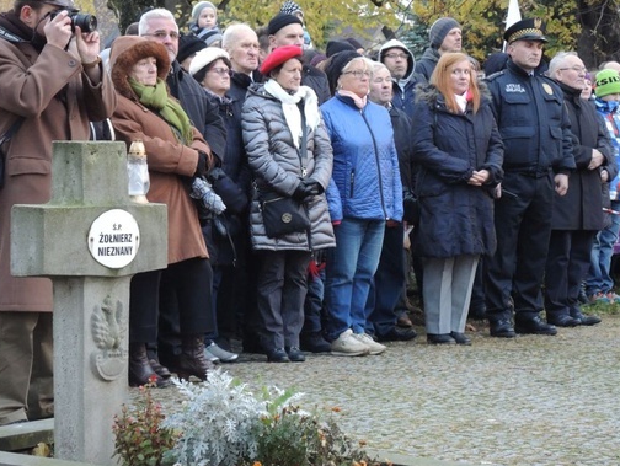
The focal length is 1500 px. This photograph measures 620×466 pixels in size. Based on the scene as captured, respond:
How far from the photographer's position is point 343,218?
37.5 feet

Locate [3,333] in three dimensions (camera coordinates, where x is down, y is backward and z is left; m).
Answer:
(0.47, -6.96, 1.43)

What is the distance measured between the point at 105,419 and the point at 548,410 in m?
3.46

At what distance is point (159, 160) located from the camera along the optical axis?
915cm

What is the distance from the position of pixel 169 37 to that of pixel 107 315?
423 cm

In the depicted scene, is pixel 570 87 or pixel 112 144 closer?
pixel 112 144

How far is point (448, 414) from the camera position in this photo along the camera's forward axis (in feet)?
27.6

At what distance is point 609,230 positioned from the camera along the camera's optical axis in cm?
1527

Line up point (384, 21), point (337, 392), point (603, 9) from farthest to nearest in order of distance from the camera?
point (384, 21) → point (603, 9) → point (337, 392)

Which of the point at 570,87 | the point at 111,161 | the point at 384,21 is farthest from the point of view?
the point at 384,21

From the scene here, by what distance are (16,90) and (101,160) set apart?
0.94m

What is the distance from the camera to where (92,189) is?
5.92m

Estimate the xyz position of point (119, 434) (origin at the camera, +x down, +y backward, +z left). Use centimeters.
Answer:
(80, -592, 75)

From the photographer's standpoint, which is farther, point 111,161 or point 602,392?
point 602,392

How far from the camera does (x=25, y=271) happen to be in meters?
5.83

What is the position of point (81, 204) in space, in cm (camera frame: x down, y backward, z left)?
(-11, -587, 90)

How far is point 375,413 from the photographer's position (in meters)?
8.41

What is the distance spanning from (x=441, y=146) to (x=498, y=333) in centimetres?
176

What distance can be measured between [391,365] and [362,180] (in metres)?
1.54

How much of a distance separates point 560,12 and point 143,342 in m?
15.6

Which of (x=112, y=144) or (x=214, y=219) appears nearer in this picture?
(x=112, y=144)

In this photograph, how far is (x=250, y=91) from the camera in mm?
10763

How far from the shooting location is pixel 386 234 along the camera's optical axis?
1230 cm
